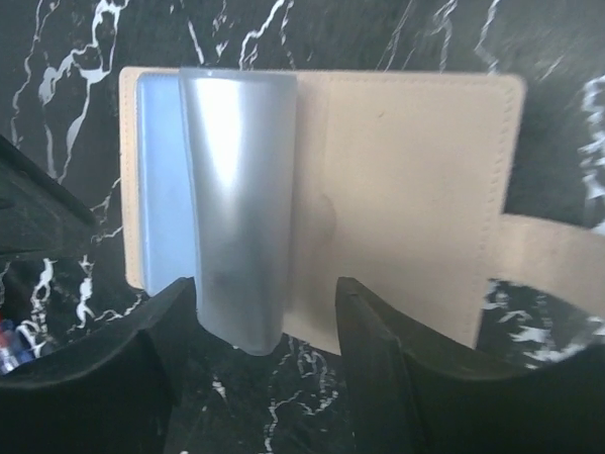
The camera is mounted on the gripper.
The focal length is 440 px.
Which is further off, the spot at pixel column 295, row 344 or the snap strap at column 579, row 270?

The spot at pixel column 295, row 344.

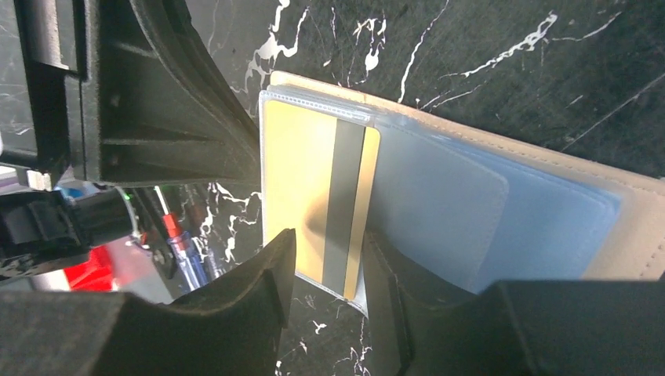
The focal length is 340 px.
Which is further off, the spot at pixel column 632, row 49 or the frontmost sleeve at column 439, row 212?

The frontmost sleeve at column 439, row 212.

